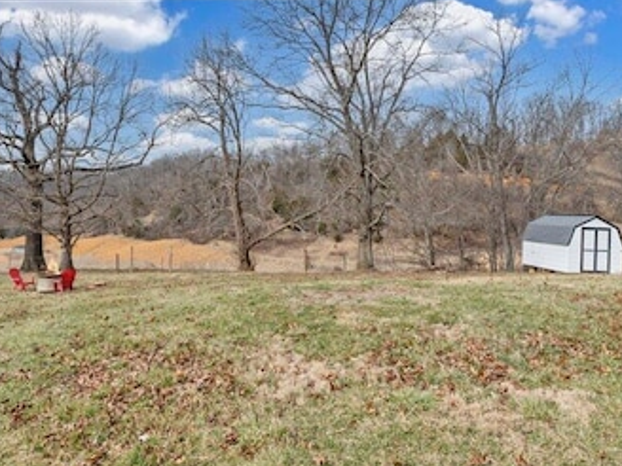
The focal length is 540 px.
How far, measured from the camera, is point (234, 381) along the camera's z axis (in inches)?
209

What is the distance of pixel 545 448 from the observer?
13.3ft

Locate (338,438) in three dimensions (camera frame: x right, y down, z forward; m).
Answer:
(0.20, 1.59, 4.22)

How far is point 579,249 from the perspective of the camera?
25.3 m

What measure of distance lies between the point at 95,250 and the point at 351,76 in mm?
30055

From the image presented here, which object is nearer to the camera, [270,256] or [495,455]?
[495,455]

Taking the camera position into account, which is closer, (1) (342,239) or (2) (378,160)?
(2) (378,160)

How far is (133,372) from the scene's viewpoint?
5.62m

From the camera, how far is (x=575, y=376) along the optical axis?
532 centimetres

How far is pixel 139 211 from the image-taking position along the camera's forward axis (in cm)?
4348

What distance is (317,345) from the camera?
6151 mm

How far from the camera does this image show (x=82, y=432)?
4336mm

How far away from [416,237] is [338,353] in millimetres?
23805

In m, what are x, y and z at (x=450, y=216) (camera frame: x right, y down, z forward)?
(7.02, -0.84, 28.30)

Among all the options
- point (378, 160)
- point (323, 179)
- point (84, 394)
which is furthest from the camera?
point (323, 179)

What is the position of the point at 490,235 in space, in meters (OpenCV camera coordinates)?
(8.78, 0.13, 27.61)

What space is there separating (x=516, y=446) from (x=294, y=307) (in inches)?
163

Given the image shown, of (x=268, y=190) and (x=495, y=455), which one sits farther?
(x=268, y=190)

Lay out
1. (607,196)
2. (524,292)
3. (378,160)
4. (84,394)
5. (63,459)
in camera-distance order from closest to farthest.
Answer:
1. (63,459)
2. (84,394)
3. (524,292)
4. (378,160)
5. (607,196)

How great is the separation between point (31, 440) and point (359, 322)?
13.1 feet

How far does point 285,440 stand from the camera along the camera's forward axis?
4.17m

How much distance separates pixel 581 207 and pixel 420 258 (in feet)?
45.4

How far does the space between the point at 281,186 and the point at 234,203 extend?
848 cm
